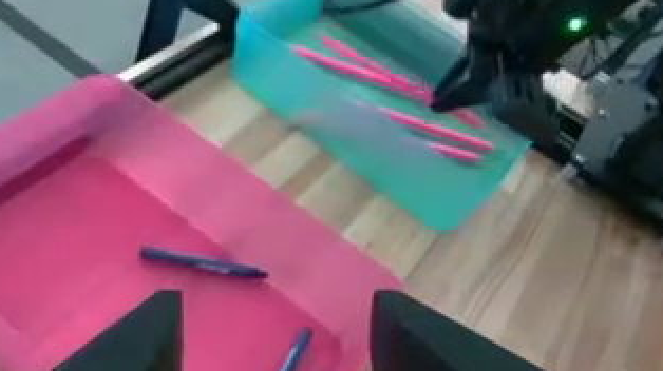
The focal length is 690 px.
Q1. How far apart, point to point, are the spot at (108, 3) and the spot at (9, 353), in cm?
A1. 206

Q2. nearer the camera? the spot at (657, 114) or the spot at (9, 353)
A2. spot at (9, 353)

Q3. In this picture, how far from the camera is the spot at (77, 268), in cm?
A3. 42

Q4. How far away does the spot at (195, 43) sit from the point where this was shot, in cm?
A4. 61

